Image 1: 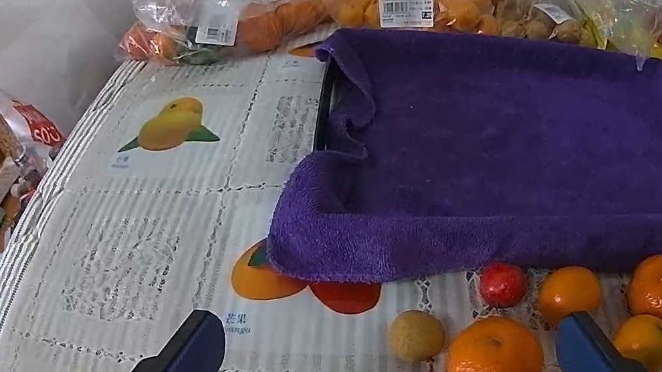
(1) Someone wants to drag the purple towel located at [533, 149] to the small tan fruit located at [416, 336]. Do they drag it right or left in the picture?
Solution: Left.
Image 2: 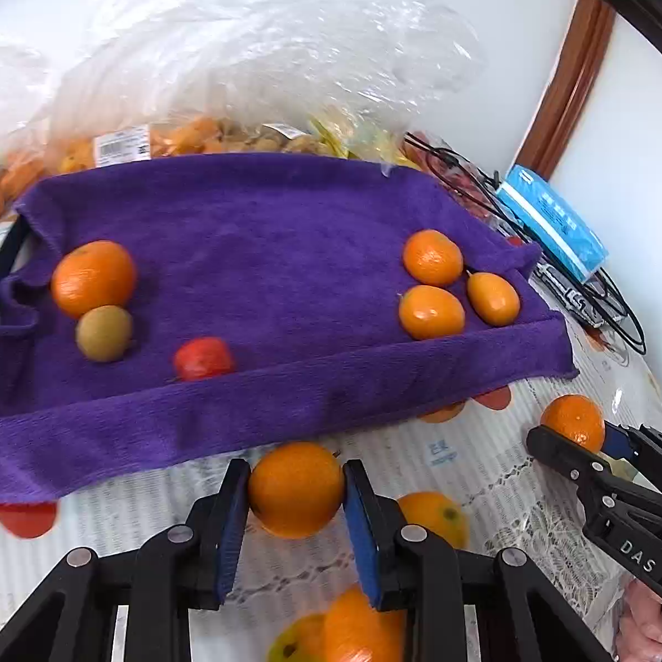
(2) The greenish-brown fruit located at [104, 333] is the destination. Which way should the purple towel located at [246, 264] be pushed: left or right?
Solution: Left.
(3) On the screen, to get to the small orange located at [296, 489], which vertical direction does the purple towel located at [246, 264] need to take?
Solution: Down.
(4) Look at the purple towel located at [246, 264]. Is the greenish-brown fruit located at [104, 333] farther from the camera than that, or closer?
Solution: Closer.
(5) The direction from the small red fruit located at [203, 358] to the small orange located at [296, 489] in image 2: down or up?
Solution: Down.
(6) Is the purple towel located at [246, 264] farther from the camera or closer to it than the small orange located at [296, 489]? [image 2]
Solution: Farther.
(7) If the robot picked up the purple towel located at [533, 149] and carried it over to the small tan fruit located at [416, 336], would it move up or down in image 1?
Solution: Down.
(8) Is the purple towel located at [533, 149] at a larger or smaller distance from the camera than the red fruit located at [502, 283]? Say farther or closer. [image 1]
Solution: Farther.
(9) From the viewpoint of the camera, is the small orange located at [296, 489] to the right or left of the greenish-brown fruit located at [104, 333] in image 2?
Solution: Right.
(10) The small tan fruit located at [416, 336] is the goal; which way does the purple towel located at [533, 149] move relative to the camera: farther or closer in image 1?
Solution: Closer.
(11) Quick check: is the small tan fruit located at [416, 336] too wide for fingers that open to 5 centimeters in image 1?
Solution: No.
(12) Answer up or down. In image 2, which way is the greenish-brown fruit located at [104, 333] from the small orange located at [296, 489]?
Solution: Up.
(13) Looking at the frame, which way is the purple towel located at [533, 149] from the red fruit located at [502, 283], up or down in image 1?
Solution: Up.
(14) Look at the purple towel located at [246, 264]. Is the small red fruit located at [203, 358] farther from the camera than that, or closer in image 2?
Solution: Closer.
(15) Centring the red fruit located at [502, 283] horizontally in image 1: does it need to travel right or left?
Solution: Left.
